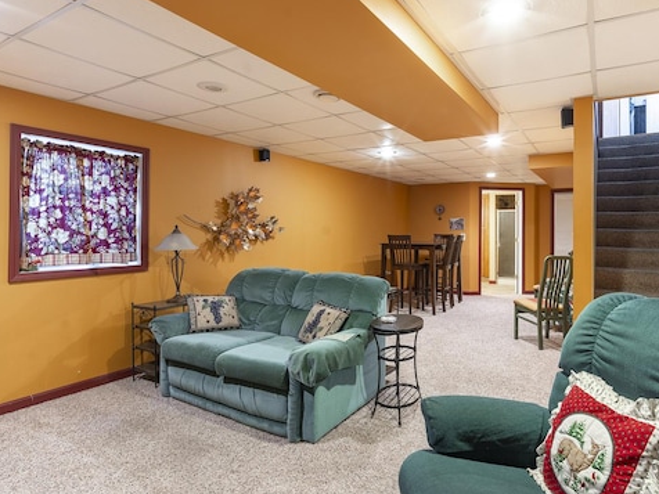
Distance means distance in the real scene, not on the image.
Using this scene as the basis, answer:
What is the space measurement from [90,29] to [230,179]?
8.20ft

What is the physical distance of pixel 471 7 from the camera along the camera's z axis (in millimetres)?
1815

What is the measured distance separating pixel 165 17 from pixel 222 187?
261 centimetres

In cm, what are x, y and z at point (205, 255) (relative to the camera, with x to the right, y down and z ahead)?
(-128, 8, 449)

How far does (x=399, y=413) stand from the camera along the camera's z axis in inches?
107

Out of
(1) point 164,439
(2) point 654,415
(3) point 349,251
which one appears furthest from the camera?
(3) point 349,251

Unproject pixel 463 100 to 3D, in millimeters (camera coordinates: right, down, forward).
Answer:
(895, -979, 2647)

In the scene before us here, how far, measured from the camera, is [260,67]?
259 cm

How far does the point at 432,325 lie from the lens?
5387mm

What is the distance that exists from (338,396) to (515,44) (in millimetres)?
2385

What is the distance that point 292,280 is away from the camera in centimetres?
367

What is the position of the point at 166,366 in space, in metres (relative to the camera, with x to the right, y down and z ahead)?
(-1.24, 0.92, 3.34)

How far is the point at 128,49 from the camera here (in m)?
2.40

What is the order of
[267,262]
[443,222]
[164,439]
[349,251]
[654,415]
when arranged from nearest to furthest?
[654,415] < [164,439] < [267,262] < [349,251] < [443,222]

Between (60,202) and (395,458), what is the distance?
3148mm

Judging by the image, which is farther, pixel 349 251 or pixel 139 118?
pixel 349 251

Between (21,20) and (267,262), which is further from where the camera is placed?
(267,262)

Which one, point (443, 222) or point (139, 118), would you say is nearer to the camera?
point (139, 118)

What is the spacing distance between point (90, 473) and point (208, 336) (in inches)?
44.2

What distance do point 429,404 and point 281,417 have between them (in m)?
1.31

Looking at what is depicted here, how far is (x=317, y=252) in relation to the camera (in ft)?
19.7

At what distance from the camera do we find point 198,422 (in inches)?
114

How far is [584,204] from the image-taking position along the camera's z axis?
2897mm
